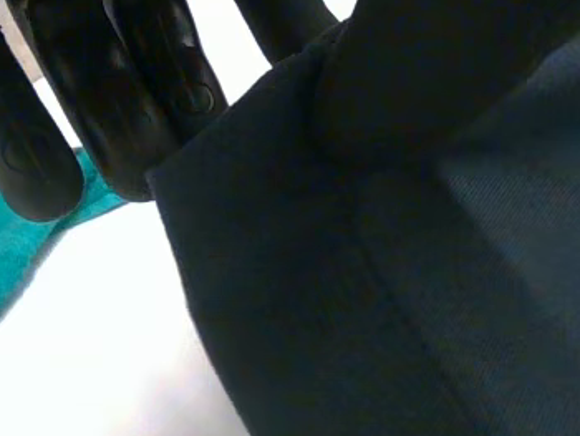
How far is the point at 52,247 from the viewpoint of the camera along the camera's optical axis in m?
0.359

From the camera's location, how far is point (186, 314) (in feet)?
0.922

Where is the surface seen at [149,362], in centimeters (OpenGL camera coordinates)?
(-5.8, -6.0, -26.7)

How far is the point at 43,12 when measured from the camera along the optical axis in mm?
122

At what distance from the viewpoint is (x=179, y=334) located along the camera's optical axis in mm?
273

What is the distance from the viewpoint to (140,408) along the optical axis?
24.9 centimetres

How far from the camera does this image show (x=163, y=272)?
309 millimetres

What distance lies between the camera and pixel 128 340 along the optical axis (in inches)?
11.05

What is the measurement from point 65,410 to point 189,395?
58 mm

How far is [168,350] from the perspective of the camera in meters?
0.268

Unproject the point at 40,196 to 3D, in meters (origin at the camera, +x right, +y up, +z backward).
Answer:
(-0.047, 0.004, -0.117)

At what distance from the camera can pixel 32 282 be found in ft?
1.111

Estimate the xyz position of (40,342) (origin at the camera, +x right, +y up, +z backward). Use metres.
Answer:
(-0.119, -0.060, -0.299)

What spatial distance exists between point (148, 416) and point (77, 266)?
0.120 metres
